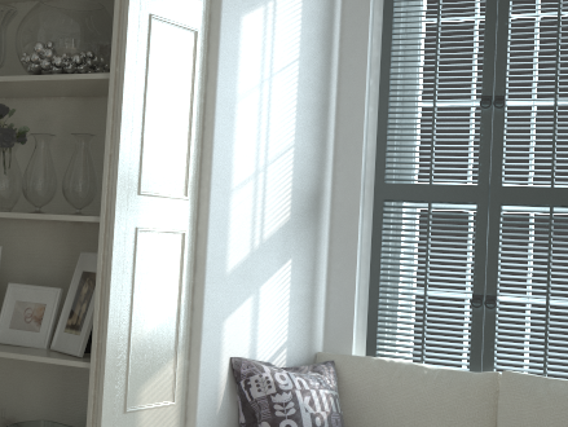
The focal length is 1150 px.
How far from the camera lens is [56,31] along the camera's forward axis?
3.39m

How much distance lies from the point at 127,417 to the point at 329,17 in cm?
165

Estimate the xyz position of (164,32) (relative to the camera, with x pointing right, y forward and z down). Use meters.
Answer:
(-0.34, 3.32, -0.52)

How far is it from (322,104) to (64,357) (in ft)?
4.40

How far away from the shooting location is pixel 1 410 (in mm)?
3760

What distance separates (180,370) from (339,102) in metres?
1.25

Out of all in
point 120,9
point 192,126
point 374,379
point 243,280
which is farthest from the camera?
point 374,379

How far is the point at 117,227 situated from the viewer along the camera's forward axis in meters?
3.16

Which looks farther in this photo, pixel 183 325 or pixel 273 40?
pixel 273 40

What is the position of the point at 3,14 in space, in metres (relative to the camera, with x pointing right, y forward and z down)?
(-0.89, 3.66, -0.63)

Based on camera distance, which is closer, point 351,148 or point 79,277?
point 79,277

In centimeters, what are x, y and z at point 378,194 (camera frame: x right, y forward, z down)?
(33, 405, -7)

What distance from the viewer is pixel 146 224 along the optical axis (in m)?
3.27

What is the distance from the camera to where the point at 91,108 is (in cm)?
371

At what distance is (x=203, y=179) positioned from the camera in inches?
138

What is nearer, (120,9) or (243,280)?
(120,9)

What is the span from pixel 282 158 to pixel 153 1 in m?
0.81

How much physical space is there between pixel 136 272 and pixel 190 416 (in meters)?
0.51

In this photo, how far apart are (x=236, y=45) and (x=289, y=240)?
2.35 ft

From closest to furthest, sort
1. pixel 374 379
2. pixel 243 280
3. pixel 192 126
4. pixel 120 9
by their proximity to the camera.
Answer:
pixel 120 9
pixel 192 126
pixel 243 280
pixel 374 379

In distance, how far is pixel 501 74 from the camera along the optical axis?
151 inches

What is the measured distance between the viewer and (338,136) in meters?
4.17

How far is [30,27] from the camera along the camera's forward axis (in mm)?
3419
